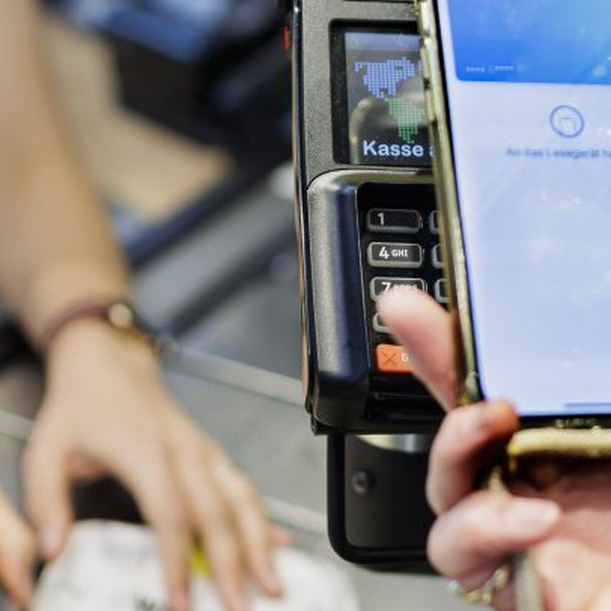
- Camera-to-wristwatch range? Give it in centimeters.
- 82.9 cm.
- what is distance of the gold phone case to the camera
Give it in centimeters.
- 50.9 cm.
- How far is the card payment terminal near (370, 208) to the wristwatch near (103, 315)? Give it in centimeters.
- 30.5 cm.
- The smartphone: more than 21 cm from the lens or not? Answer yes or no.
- Yes.
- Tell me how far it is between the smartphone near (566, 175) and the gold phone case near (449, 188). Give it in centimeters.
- 3.7 cm.
